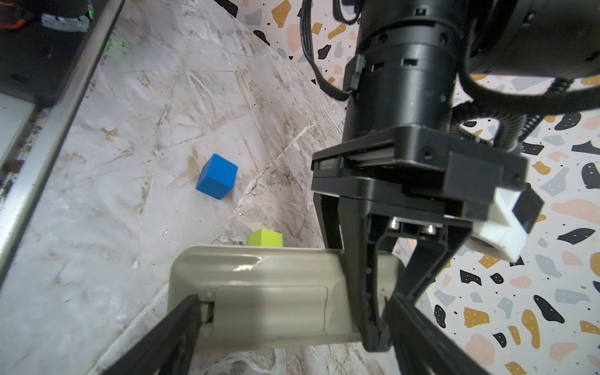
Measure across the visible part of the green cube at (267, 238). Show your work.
Actual size ≈ 3.8 cm
Opposite edges: (248, 238), (282, 238)
Size in pixels = 282 − 248 = 34 px
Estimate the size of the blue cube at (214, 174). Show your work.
Actual size ≈ 3.5 cm
Opposite edges: (202, 169), (233, 184)
Size in pixels = √((233 − 202)² + (184 − 169)²) = 34 px
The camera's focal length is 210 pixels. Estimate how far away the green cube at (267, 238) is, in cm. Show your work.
Distance from the camera = focal length × actual size / size in pixels = 210 × 3.8 / 34 = 23.5 cm
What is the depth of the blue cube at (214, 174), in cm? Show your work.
Distance from the camera = focal length × actual size / size in pixels = 210 × 3.5 / 34 = 21.6 cm
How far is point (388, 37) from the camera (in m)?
0.111
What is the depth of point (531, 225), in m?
0.133
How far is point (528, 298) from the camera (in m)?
0.461
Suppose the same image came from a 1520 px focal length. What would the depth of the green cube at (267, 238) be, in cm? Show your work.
Distance from the camera = focal length × actual size / size in pixels = 1520 × 3.8 / 34 = 169.9 cm
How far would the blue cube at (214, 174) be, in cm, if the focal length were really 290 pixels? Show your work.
Distance from the camera = focal length × actual size / size in pixels = 290 × 3.5 / 34 = 29.9 cm
